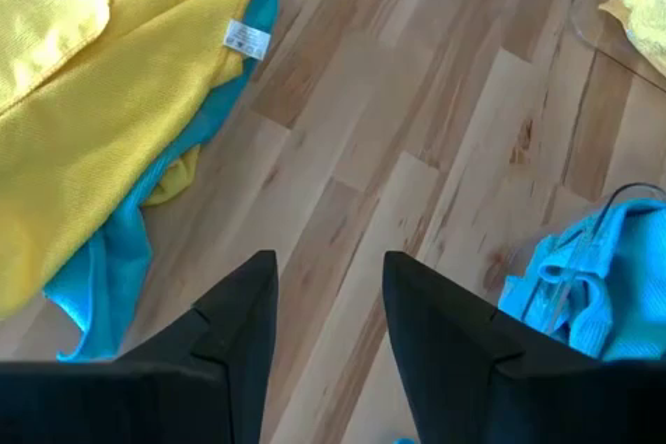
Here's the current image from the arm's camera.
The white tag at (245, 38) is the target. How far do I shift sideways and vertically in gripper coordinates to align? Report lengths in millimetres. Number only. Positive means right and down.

[-48, -50]

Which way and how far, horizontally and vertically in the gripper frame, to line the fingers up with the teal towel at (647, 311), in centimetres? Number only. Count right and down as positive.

[+20.2, +10.2]

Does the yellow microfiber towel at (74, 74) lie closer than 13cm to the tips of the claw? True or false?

False.

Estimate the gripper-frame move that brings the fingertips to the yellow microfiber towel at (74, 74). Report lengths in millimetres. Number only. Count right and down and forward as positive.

[-151, -30, +200]

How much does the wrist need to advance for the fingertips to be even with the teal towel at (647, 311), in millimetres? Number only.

134

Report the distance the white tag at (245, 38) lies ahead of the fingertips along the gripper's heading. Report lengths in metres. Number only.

0.265

